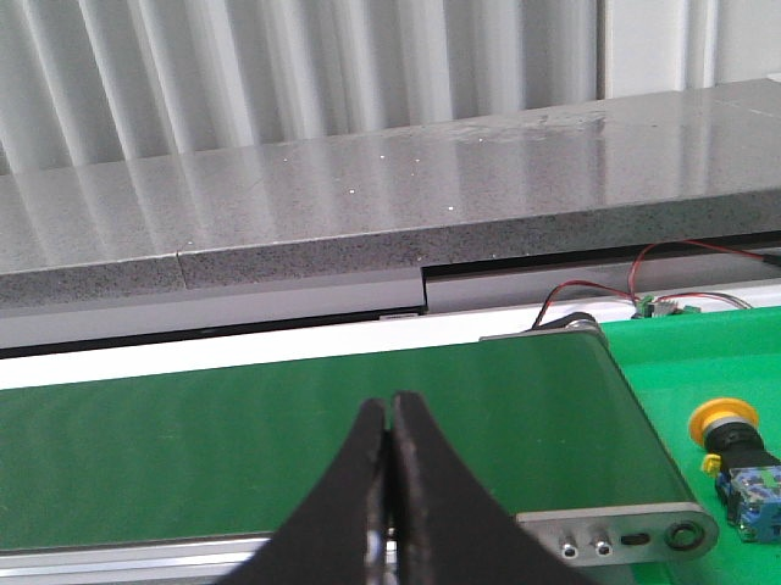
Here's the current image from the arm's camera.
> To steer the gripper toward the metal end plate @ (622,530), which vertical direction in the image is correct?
down
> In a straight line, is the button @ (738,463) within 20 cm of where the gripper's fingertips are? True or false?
False.
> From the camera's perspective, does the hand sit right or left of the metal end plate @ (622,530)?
left
